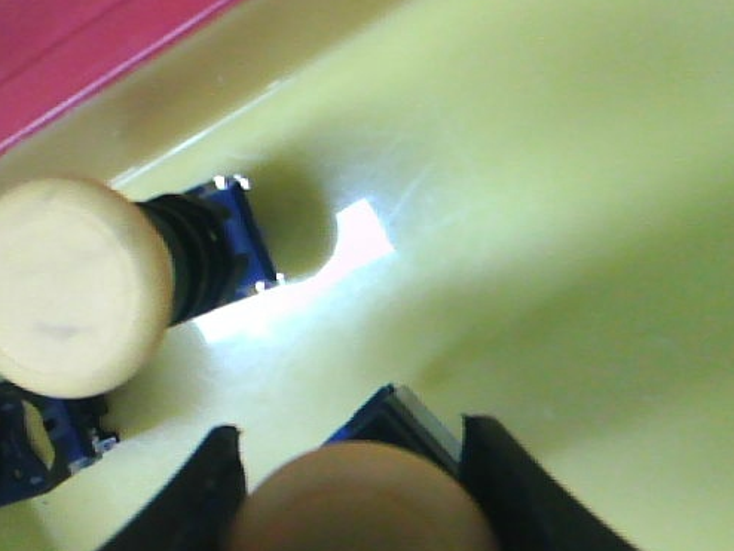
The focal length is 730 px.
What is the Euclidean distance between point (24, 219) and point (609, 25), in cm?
~13.6 cm
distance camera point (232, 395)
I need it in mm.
Approximately 202 mm.
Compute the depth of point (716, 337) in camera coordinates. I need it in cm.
Approximately 18.0 cm.
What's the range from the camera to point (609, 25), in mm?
I'd estimate 176 mm.
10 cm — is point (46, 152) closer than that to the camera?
No.
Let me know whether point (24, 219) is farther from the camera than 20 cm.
No.
